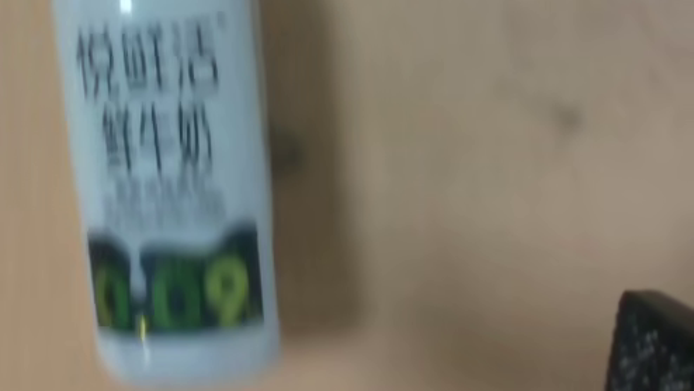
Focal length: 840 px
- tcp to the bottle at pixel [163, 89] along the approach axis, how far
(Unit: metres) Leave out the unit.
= 0.09
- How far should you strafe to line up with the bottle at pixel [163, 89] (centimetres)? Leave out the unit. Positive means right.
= -2
